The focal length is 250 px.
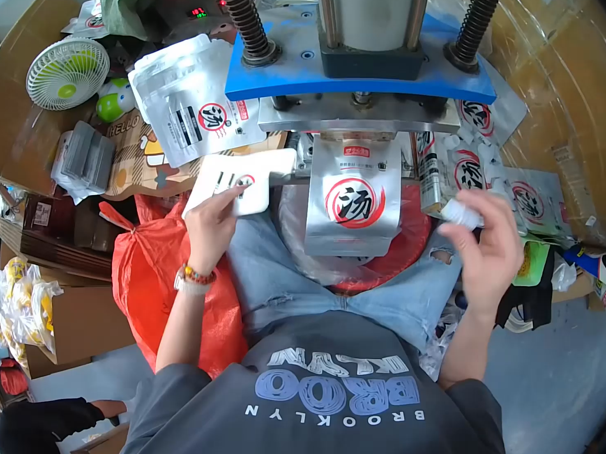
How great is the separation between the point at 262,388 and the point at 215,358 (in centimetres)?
27.9

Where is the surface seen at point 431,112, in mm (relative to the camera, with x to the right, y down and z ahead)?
(149, -129, 239)

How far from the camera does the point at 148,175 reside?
0.451m

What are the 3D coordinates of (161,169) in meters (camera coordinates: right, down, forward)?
(-0.288, -0.118, 0.447)

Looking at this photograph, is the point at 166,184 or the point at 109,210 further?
the point at 166,184

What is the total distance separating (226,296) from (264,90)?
1.298 feet

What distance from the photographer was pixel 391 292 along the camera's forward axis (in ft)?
1.655

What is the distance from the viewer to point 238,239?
0.527 meters

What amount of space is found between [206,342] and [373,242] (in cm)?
37.4

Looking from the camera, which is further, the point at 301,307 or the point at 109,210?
the point at 301,307

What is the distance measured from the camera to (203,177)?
42.0cm

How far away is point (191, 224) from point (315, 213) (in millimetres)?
170

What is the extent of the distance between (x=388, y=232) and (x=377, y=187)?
67 mm

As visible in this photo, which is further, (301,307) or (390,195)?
(301,307)

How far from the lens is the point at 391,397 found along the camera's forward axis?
8.15 inches

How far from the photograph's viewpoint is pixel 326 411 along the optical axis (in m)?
0.197

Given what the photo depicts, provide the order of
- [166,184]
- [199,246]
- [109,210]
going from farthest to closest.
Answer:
1. [166,184]
2. [109,210]
3. [199,246]

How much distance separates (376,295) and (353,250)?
0.193 m

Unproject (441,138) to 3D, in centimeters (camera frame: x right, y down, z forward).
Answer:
(23.5, -14.5, 35.7)

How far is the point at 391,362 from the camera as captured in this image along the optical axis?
28.7 cm

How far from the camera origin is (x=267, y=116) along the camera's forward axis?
26.3cm

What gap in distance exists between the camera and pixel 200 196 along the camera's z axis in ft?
1.334

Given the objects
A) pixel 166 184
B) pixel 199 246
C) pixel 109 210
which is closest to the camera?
pixel 199 246
